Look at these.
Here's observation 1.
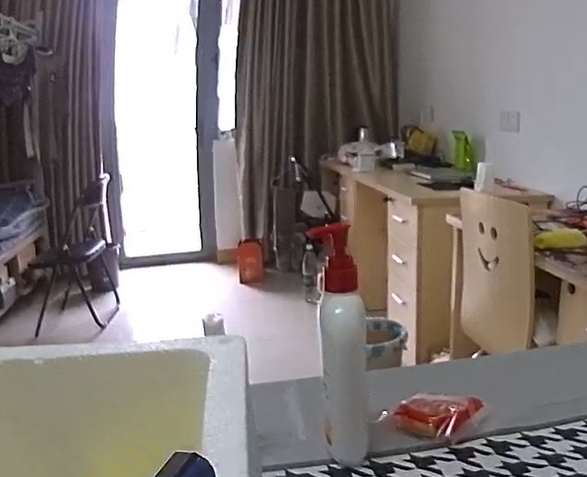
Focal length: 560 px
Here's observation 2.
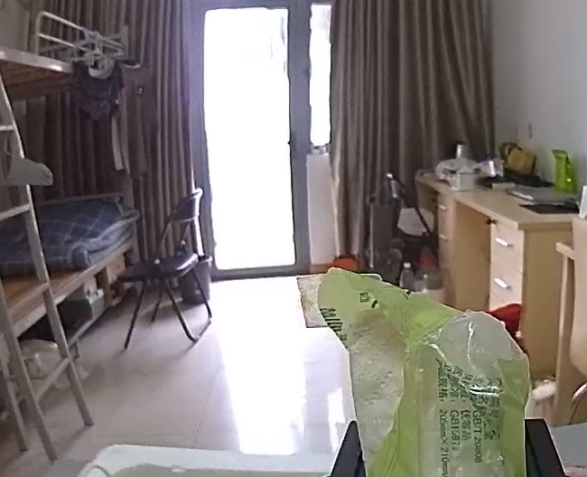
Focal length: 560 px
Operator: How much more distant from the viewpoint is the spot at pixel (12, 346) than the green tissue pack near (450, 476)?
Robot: 1.57 m
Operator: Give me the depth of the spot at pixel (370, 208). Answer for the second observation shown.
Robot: 3.63 m
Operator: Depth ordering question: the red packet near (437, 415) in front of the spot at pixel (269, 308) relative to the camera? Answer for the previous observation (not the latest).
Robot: yes
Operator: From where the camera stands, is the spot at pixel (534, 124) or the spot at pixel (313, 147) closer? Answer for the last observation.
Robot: the spot at pixel (534, 124)
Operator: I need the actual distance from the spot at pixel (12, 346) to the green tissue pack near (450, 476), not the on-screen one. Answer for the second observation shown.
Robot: 1.87 m
